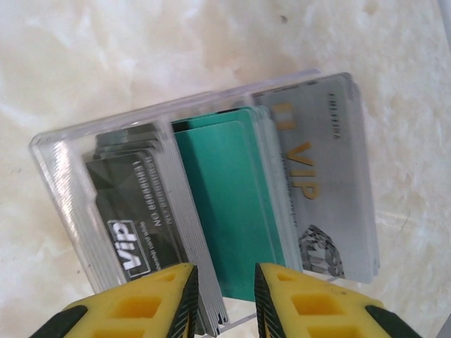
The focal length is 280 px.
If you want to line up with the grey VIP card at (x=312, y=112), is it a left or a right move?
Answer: right
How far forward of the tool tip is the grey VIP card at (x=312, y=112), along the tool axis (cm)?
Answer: 4.2
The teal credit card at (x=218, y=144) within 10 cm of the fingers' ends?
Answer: Yes
